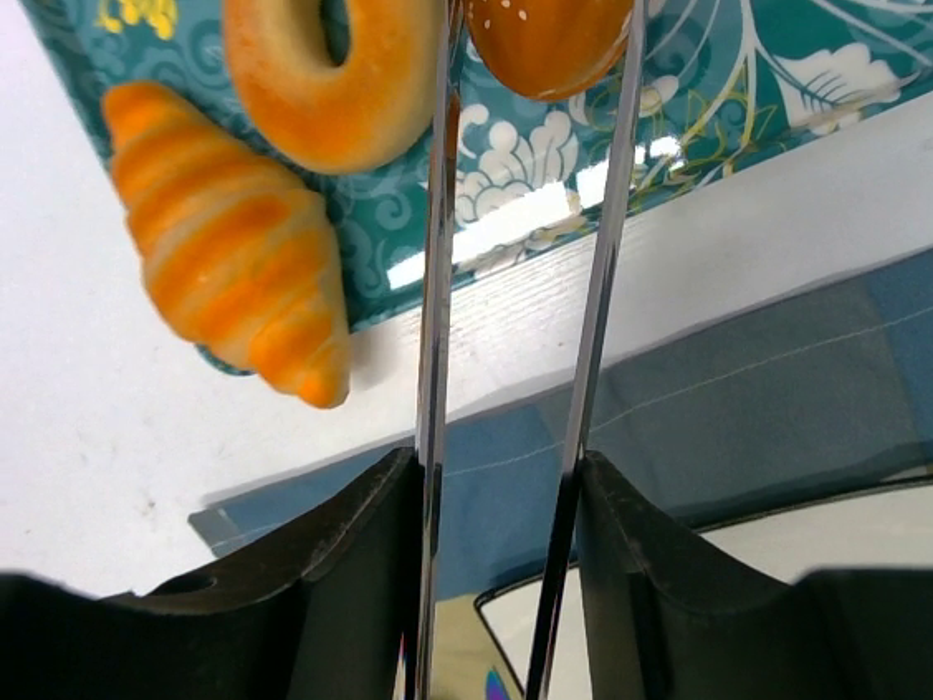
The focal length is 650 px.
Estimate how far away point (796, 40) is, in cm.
22.5
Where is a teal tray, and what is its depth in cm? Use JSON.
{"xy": [778, 63], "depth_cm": 22.8}
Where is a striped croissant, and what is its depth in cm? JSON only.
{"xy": [234, 245], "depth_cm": 23.4}
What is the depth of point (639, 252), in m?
0.258
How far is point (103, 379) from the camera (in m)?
0.330
